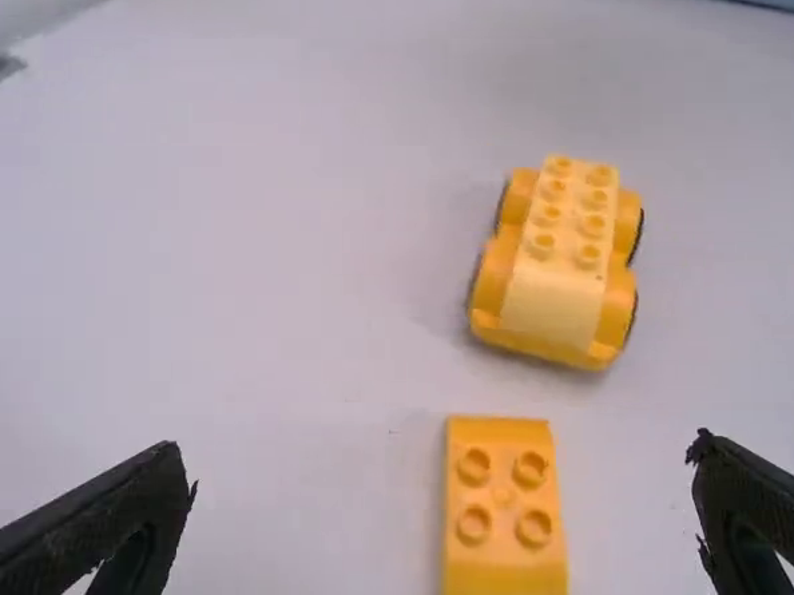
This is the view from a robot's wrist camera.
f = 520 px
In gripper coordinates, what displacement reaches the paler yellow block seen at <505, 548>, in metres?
0.017 m right, then 0.050 m down, then 0.020 m forward.
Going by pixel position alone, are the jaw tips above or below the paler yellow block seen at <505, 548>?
Above.
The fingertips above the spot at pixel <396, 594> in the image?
Yes.
